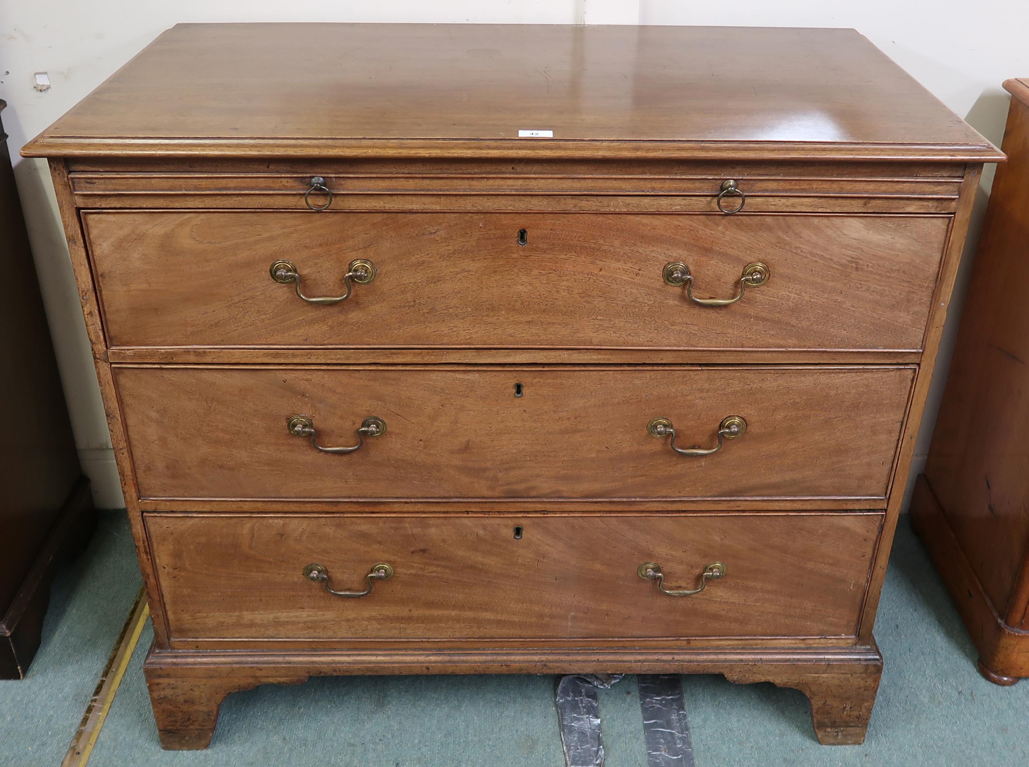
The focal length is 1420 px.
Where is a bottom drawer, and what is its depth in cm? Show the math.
Location: (511, 574)
Edges: (161, 579), (867, 574)
Span in pixels = √((867 - 161)² + (579 - 574)²) = 706 px
True span ≈ 84.3 cm
Distance from the camera = focal length · true span / span in pixels = 1420 · 84.3 / 706 = 169.6 cm
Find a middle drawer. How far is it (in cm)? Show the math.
Location: (515, 434)
Edges: (126, 427), (898, 434)
Span in pixels = √((898 - 126)² + (434 - 427)²) = 772 px
True span ≈ 87.0 cm
Distance from the camera = focal length · true span / span in pixels = 1420 · 87.0 / 772 = 160.0 cm
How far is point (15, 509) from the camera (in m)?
1.877
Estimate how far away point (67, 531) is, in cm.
202.5
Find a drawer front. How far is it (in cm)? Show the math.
Location: (521, 279)
Edges: (101, 279), (934, 279)
Span in pixels = 934 - 101 = 833 px
True span ≈ 88.8 cm
Distance from the camera = focal length · true span / span in pixels = 1420 · 88.8 / 833 = 151.4 cm
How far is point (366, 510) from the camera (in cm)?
165.9
